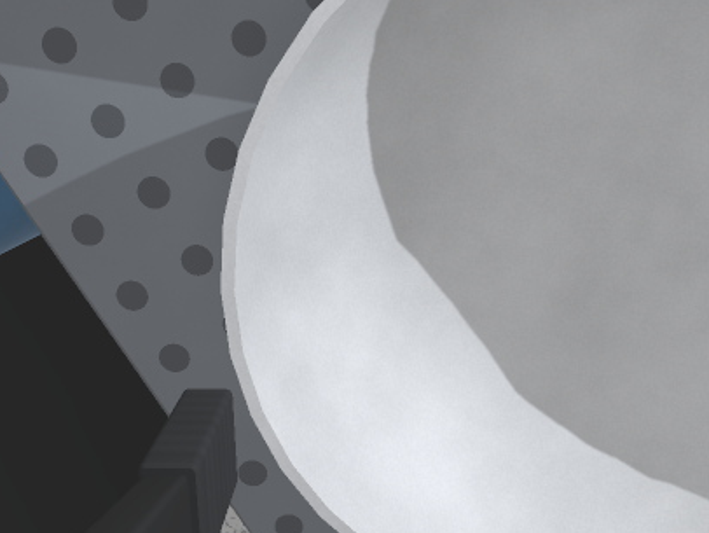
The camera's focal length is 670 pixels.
What is the distance that the fingertips are from the bowl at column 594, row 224? Answer: The gap between the jaw tips and the bowl is about 9.7cm.
